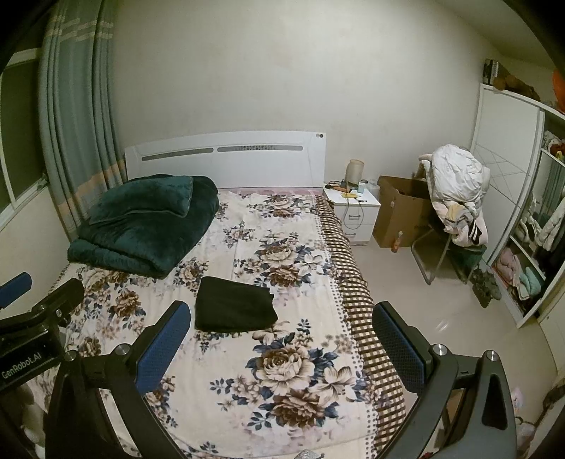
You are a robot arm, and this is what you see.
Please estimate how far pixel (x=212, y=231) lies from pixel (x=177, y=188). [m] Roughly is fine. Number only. 0.33
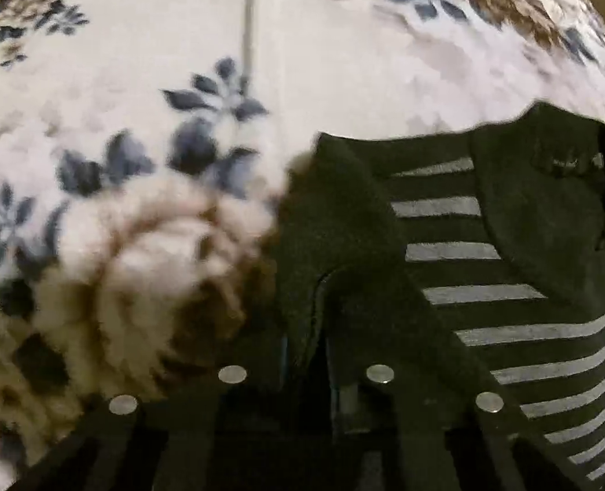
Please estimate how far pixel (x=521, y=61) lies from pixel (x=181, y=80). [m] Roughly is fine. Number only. 0.22
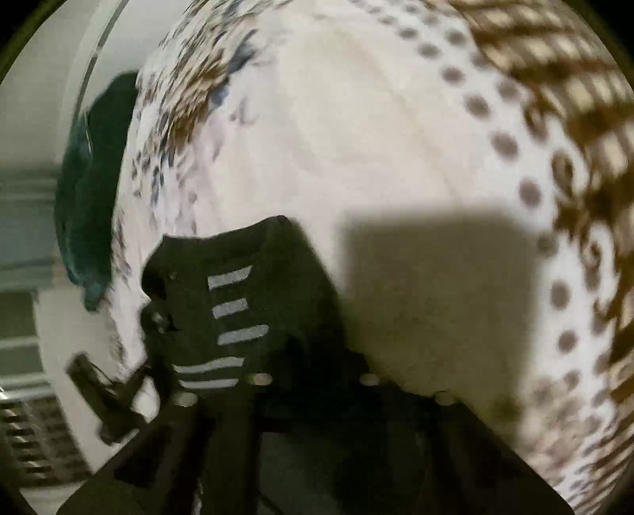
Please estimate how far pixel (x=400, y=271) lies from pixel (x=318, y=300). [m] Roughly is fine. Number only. 0.04
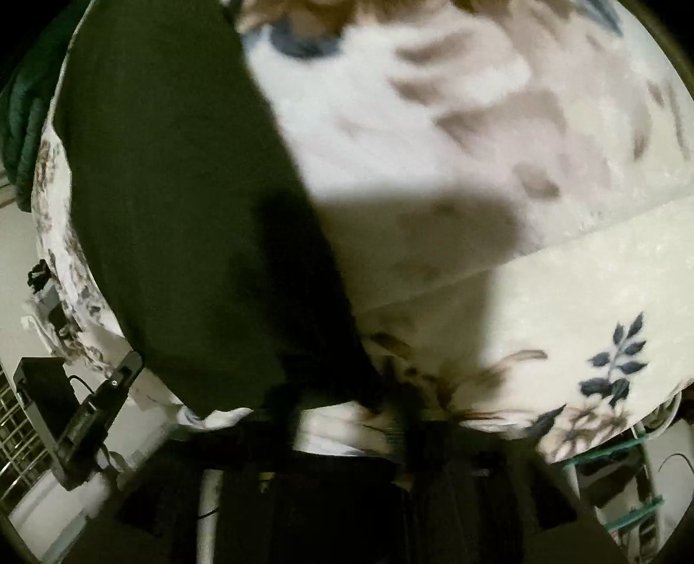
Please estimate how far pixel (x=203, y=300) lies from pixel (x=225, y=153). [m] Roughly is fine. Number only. 0.09
